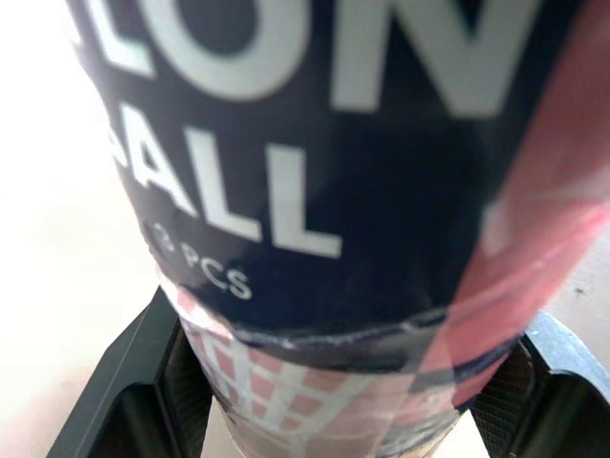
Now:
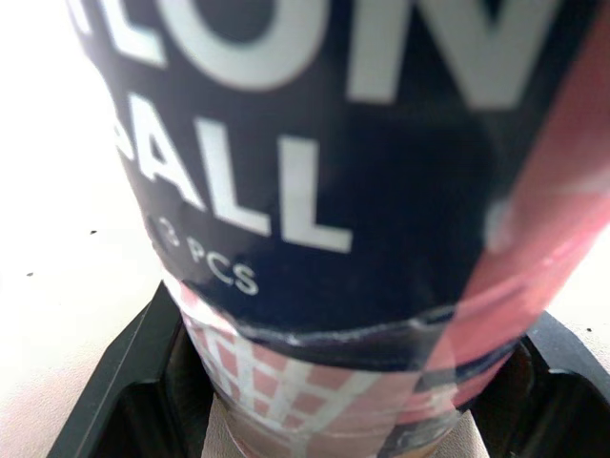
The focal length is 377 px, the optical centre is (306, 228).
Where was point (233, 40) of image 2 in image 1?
moved
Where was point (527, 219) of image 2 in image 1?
moved
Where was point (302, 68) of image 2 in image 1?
moved
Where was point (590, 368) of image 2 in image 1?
on the gripper
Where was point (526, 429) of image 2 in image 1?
on the gripper
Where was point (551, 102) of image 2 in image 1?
on the gripper
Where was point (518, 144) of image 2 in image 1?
on the gripper
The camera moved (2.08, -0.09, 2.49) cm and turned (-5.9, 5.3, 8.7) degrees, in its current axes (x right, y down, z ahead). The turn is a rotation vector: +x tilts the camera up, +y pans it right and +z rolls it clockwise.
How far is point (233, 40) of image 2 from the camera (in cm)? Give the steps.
Same point in image 1: it moved, so can't triangulate
Depth: about 3.0 cm
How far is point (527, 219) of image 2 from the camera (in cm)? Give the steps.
Same point in image 1: it moved, so can't triangulate
Depth: about 3.6 cm
